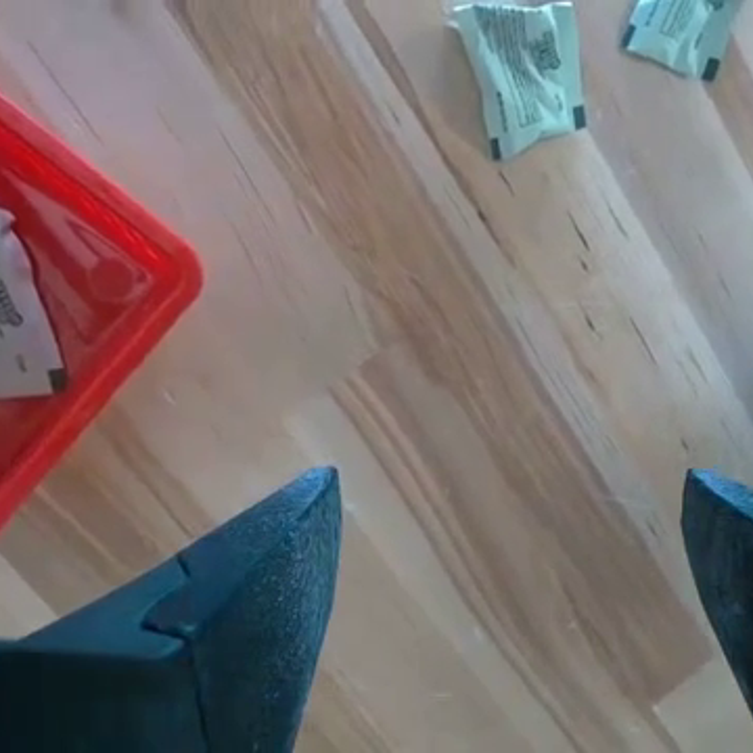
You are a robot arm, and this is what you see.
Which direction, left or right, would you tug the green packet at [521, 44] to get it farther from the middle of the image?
right
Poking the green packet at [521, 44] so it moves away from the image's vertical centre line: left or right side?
left
